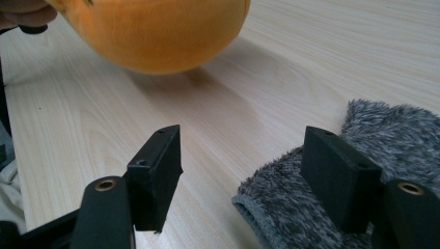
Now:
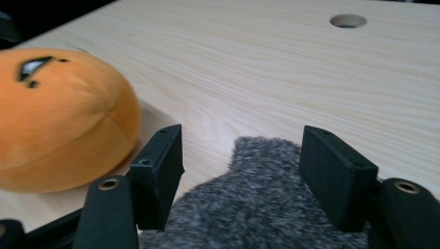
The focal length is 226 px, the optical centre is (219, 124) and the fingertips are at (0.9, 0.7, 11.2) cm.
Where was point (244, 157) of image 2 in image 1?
[362, 121]
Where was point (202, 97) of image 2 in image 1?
[294, 56]
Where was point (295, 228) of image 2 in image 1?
out of view
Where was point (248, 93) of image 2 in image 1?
[351, 59]
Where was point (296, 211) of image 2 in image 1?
out of view
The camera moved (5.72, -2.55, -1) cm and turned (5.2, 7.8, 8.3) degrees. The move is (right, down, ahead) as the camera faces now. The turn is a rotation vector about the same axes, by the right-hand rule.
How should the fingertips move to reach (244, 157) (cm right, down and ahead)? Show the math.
Same point in image 1: (362, 121)
Lens distortion: small
With the camera's turn undone = (362, 121) rotated by (-5.2, -7.8, -8.3) degrees = (322, 124)
Shift in x = 322 − 244 = 78 px
Pixels from centre = 322 − 219 = 103 px
Depth = (focal length × move right − pixels from centre × move ahead) ÷ shift = (226 × 5.72 − 103 × (-1)) ÷ 78 = (1292.72 − (-103)) ÷ 78 = 1395.72 ÷ 78 = 17.9 cm
Right of the camera = (x − centre x) × depth ÷ focal length = (244 − 219) × 17.9 ÷ 226 = 2.0 cm
Down from the camera = (y − centre y) × depth ÷ focal length = (157 − 124) × 17.9 ÷ 226 = 2.6 cm
From the fingertips = (right, down, depth) − fingertips = (2.0, 2.6, 17.9) − (0.9, 0.7, 11.2) = (1.1, 1.9, 6.7) cm
Between the fingers? no
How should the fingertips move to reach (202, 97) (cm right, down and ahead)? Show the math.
Same point in image 1: (294, 56)
Lens distortion: small
With the camera's turn undone = (294, 56) rotated by (-5.2, -7.8, -8.3) degrees = (251, 72)
Shift in x = 251 − 202 = 49 px
Pixels from centre = 251 − 219 = 32 px
Depth = (focal length × move right − pixels from centre × move ahead) ÷ shift = (226 × 5.72 − 32 × (-1)) ÷ 49 = (1292.72 − (-32)) ÷ 49 = 1324.72 ÷ 49 = 27.0 cm
Right of the camera = (x − centre x) × depth ÷ focal length = (202 − 219) × 27.0 ÷ 226 = -2.0 cm
Down from the camera = (y − centre y) × depth ÷ focal length = (97 − 124) × 27.0 ÷ 226 = -3.2 cm
From the fingertips = (right, down, depth) − fingertips = (-2.0, -3.2, 27.0) − (0.9, 0.7, 11.2) = (-2.9, -3.9, 15.8) cm
Between the fingers? no
